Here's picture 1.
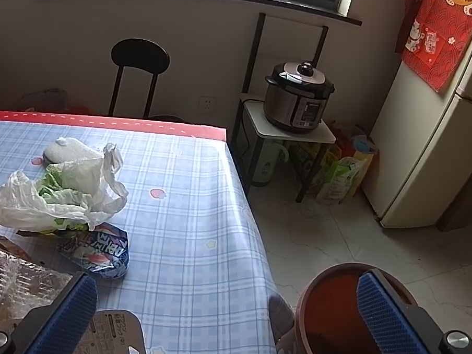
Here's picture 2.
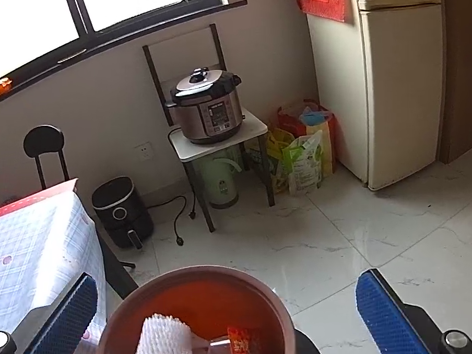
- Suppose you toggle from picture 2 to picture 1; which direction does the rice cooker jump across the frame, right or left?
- right
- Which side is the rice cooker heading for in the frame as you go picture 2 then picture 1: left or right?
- right
